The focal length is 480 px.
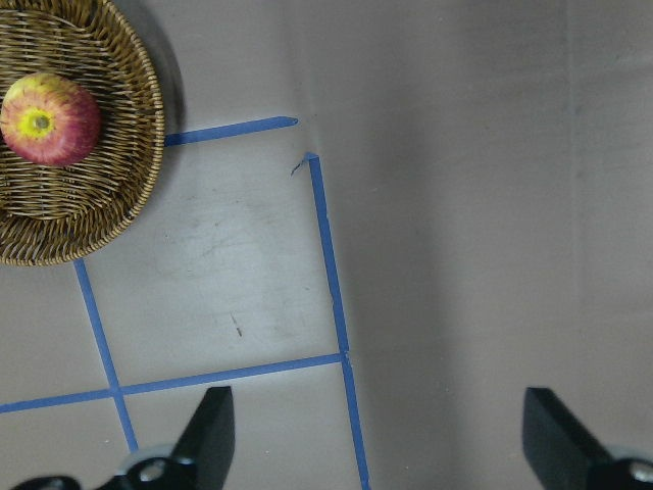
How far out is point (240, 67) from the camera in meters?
0.410

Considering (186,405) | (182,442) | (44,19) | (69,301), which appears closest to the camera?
(182,442)

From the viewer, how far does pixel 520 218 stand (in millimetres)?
453

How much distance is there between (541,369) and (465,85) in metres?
0.298

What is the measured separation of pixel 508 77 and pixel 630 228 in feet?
0.626

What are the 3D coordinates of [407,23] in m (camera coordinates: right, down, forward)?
(0.061, -0.188, 0.405)

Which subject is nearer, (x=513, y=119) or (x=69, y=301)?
(x=513, y=119)

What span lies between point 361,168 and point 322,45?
0.111m

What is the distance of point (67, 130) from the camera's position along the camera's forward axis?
14.17 inches

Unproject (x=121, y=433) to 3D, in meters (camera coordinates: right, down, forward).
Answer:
(-0.227, 0.200, 0.504)

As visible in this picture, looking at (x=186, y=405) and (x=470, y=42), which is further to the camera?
(x=186, y=405)

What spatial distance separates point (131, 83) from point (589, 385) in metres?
0.535

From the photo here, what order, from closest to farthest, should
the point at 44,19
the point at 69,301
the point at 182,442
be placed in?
1. the point at 182,442
2. the point at 44,19
3. the point at 69,301

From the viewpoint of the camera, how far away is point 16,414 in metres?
0.494

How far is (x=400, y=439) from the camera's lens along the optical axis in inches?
20.21

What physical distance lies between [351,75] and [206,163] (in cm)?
15.1

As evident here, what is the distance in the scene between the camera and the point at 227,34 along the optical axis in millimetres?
402

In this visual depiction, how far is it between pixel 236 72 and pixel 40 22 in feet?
0.539

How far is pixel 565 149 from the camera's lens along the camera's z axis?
0.437 meters

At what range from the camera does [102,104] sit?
41.2 centimetres

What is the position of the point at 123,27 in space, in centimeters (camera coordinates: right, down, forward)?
(-16.5, -17.0, 37.0)

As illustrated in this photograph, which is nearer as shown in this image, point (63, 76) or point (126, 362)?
point (63, 76)

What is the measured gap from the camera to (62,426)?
1.638 ft
